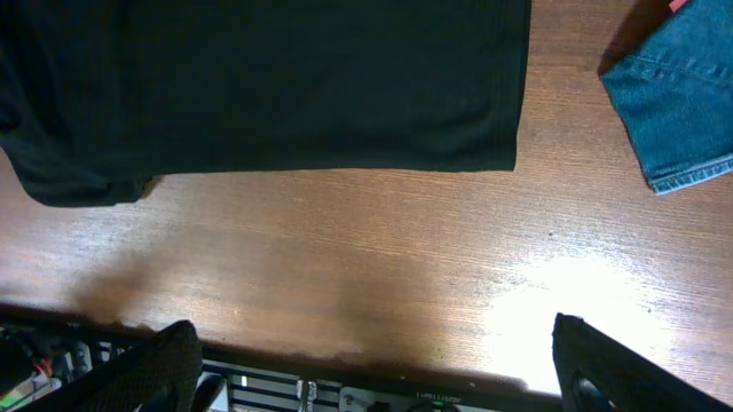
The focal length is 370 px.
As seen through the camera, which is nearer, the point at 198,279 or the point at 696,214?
the point at 696,214

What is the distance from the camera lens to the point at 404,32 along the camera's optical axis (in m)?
0.313

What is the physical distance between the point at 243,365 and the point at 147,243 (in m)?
0.174

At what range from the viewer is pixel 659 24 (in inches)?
11.12

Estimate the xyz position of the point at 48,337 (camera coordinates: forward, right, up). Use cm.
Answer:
(43.2, -37.0, -15.6)

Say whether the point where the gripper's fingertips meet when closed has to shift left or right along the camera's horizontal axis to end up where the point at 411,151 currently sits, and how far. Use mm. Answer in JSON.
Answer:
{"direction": "right", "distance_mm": 44}

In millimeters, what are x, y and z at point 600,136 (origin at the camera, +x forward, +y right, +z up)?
(309, 199, 57)

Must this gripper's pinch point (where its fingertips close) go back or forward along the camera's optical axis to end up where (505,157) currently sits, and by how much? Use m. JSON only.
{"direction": "forward", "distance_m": 0.221}

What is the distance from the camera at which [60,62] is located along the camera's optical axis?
364 millimetres

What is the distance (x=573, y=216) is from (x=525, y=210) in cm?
4.2

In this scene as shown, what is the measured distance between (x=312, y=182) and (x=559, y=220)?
23.0 centimetres

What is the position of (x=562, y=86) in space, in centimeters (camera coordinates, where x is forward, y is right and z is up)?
(30.4, 16.5, 9.8)

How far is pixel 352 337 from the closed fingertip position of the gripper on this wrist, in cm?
32.1

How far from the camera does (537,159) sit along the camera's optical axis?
0.322 meters

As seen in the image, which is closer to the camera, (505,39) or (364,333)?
(505,39)

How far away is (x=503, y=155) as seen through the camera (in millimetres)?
316

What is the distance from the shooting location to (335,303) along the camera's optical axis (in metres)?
0.391

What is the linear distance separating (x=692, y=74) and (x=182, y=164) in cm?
44.0

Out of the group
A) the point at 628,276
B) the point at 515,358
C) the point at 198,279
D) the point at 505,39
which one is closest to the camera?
the point at 505,39

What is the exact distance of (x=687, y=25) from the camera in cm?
26.0

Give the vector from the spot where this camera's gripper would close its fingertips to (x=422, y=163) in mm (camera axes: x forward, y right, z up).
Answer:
(238, 53, 72)

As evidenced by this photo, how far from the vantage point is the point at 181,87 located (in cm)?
35.5

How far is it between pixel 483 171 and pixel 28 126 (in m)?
0.446

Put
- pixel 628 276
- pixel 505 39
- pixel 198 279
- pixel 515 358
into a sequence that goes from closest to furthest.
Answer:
1. pixel 505 39
2. pixel 628 276
3. pixel 515 358
4. pixel 198 279

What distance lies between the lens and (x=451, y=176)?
1.110 ft

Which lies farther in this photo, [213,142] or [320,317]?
[320,317]

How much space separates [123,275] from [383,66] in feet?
1.229
